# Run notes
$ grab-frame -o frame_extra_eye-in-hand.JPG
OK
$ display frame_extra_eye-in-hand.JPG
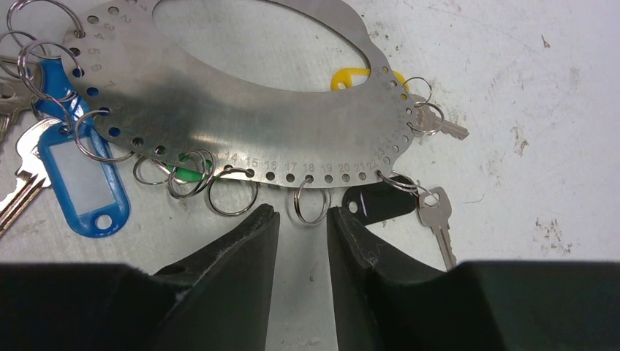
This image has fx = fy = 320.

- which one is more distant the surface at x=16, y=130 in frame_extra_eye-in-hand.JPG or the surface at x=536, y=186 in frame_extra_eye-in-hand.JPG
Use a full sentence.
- Ranking the surface at x=16, y=130 in frame_extra_eye-in-hand.JPG and the surface at x=536, y=186 in frame_extra_eye-in-hand.JPG by depth, the farther comes out as the surface at x=536, y=186 in frame_extra_eye-in-hand.JPG.
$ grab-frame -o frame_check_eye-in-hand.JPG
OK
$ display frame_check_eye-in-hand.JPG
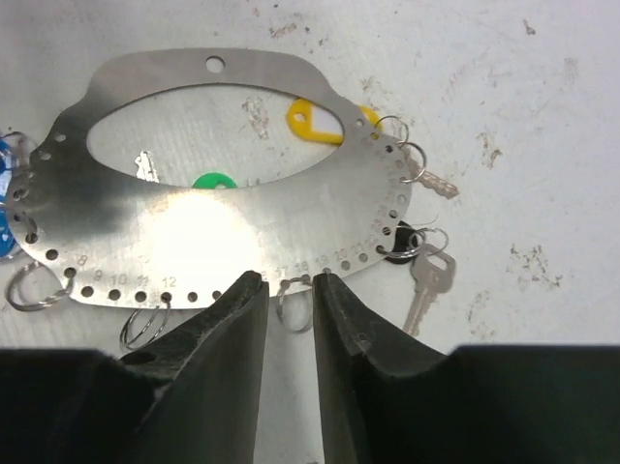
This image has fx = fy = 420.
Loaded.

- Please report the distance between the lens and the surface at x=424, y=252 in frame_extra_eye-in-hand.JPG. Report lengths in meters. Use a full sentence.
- Measured from the camera, the surface at x=424, y=252 in frame_extra_eye-in-hand.JPG is 0.18 m away.
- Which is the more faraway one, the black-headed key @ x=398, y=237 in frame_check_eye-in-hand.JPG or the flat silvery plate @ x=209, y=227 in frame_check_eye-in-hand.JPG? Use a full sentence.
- Comparing the black-headed key @ x=398, y=237 in frame_check_eye-in-hand.JPG with the flat silvery plate @ x=209, y=227 in frame_check_eye-in-hand.JPG, the object at greater depth is the black-headed key.
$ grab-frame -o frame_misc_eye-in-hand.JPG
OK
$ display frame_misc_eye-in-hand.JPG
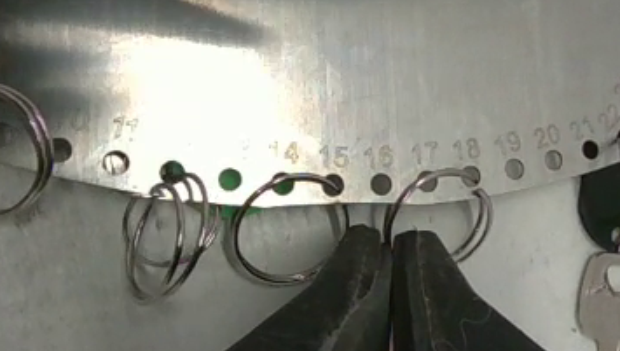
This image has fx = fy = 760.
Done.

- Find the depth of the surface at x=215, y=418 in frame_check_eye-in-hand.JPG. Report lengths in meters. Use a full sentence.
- The camera is separated from the surface at x=215, y=418 in frame_check_eye-in-hand.JPG by 0.08 m.
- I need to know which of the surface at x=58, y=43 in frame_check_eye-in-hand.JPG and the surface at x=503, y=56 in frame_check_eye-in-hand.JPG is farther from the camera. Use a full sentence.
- When the surface at x=58, y=43 in frame_check_eye-in-hand.JPG and the surface at x=503, y=56 in frame_check_eye-in-hand.JPG are compared by camera distance, the farther is the surface at x=503, y=56 in frame_check_eye-in-hand.JPG.
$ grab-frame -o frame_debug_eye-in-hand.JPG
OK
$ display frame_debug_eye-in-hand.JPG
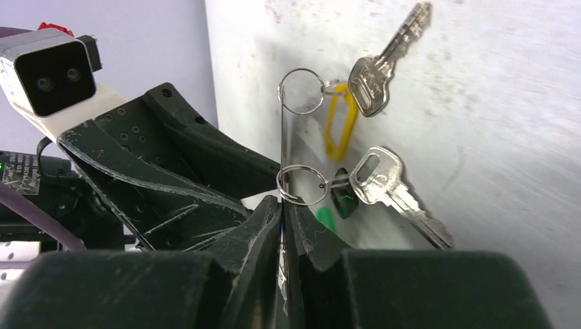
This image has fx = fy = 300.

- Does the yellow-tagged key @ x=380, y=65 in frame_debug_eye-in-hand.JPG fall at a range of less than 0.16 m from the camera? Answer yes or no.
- yes
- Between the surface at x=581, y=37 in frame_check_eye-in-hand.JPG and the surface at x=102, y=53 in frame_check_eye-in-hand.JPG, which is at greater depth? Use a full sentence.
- Of the surface at x=581, y=37 in frame_check_eye-in-hand.JPG and the surface at x=102, y=53 in frame_check_eye-in-hand.JPG, the one sitting further away is the surface at x=581, y=37 in frame_check_eye-in-hand.JPG.
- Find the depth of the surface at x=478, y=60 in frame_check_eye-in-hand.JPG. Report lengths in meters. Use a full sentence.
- From where the picture was taken, the surface at x=478, y=60 in frame_check_eye-in-hand.JPG is about 0.25 m away.
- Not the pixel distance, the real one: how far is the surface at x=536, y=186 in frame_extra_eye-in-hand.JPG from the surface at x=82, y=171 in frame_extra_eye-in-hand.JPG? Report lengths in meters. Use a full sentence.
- The 3D distance between the surface at x=536, y=186 in frame_extra_eye-in-hand.JPG and the surface at x=82, y=171 in frame_extra_eye-in-hand.JPG comes to 0.27 m.
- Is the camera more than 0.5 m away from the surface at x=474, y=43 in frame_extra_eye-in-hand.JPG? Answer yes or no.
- no
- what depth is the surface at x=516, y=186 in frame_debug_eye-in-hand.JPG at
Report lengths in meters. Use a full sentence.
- The camera is separated from the surface at x=516, y=186 in frame_debug_eye-in-hand.JPG by 0.08 m.
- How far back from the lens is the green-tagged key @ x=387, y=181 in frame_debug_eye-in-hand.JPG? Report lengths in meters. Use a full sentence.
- Along the camera's viewing axis, the green-tagged key @ x=387, y=181 in frame_debug_eye-in-hand.JPG is 0.13 m out.
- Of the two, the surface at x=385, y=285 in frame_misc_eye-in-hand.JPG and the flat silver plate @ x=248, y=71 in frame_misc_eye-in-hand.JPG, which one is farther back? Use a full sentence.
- When the surface at x=385, y=285 in frame_misc_eye-in-hand.JPG and the flat silver plate @ x=248, y=71 in frame_misc_eye-in-hand.JPG are compared by camera distance, the farther is the flat silver plate @ x=248, y=71 in frame_misc_eye-in-hand.JPG.
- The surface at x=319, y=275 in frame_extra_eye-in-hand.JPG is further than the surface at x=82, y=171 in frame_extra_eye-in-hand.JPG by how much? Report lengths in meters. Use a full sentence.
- How much farther the surface at x=319, y=275 in frame_extra_eye-in-hand.JPG is than the surface at x=82, y=171 in frame_extra_eye-in-hand.JPG from the camera: 0.03 m.
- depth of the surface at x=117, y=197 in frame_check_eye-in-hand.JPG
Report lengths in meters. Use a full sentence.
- In camera coordinates, the surface at x=117, y=197 in frame_check_eye-in-hand.JPG has a depth of 0.17 m.
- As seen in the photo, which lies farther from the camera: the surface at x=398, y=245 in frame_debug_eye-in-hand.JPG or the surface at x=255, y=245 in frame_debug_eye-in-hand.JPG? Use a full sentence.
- Of the two, the surface at x=398, y=245 in frame_debug_eye-in-hand.JPG and the surface at x=255, y=245 in frame_debug_eye-in-hand.JPG, the farther is the surface at x=398, y=245 in frame_debug_eye-in-hand.JPG.
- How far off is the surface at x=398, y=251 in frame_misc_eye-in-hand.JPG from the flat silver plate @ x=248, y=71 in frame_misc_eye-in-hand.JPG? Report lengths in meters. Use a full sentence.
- The estimated distance from the surface at x=398, y=251 in frame_misc_eye-in-hand.JPG to the flat silver plate @ x=248, y=71 in frame_misc_eye-in-hand.JPG is 0.04 m.
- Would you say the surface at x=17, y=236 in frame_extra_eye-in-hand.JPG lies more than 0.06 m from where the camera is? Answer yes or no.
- yes
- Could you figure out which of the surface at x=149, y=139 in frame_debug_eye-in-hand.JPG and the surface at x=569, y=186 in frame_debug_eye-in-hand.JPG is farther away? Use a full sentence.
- Of the pair the surface at x=149, y=139 in frame_debug_eye-in-hand.JPG and the surface at x=569, y=186 in frame_debug_eye-in-hand.JPG, the one farther out is the surface at x=149, y=139 in frame_debug_eye-in-hand.JPG.
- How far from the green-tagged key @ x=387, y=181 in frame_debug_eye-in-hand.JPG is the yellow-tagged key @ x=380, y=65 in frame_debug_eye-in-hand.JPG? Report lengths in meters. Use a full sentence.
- Measured point to point, the yellow-tagged key @ x=380, y=65 in frame_debug_eye-in-hand.JPG and the green-tagged key @ x=387, y=181 in frame_debug_eye-in-hand.JPG are 0.05 m apart.
